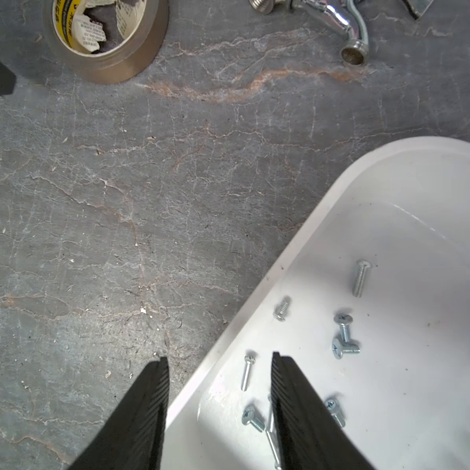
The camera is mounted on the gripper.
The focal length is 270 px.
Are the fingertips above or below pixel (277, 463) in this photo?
The fingertips appear above pixel (277, 463) in the photo.
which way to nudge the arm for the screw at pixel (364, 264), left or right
Going by the photo, right.
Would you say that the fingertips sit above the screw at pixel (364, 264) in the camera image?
No.
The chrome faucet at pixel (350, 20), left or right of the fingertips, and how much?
Roughly 86 millimetres right.
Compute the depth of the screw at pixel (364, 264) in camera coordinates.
It's 177 millimetres away.
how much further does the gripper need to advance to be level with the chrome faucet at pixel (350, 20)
Something like 156 millimetres.
